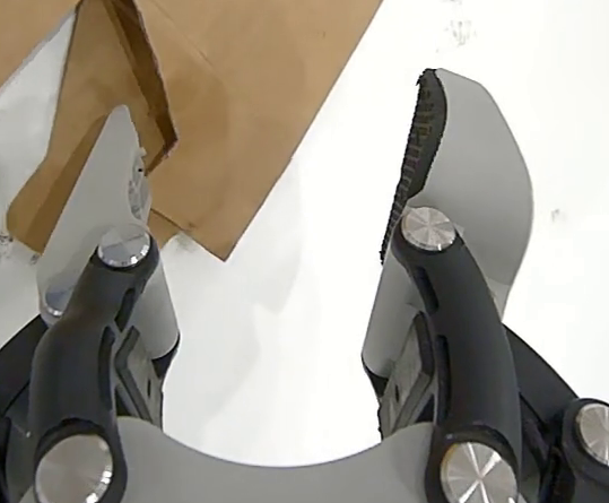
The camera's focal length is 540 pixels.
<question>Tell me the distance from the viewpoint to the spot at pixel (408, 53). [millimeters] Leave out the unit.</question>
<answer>203</answer>
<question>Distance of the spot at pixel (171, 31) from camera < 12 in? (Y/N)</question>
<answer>Y</answer>
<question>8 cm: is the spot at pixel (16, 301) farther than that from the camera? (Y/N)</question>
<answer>Y</answer>
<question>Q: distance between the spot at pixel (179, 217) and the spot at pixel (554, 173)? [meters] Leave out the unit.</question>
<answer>0.226</answer>
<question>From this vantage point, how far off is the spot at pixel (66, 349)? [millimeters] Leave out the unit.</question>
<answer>77</answer>
